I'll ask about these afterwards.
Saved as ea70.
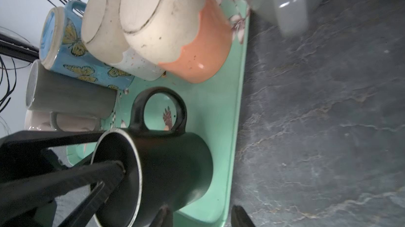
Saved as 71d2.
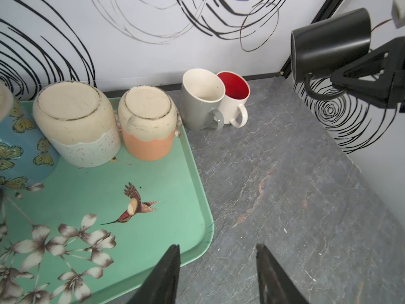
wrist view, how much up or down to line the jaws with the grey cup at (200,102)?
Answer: 2.8 centimeters up.
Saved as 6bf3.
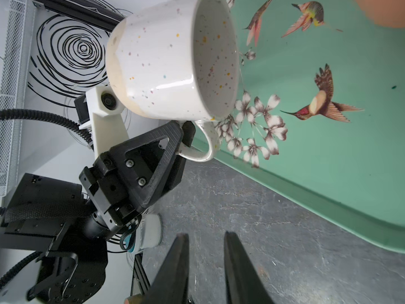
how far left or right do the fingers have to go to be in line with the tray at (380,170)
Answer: Something like 14.5 centimeters right.
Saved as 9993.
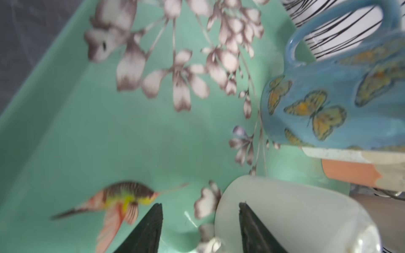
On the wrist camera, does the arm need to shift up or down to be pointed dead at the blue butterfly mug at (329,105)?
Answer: Shift up.
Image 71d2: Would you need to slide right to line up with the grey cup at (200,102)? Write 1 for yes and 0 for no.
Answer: 0
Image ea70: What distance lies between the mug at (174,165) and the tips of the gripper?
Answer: My estimate: 5.5 centimeters.
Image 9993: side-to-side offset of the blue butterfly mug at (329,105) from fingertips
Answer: About 10.4 centimeters right.
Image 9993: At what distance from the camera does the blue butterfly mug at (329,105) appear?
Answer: 11.5 centimeters from the camera.
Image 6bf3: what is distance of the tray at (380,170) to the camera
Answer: It's 15.8 centimeters away.
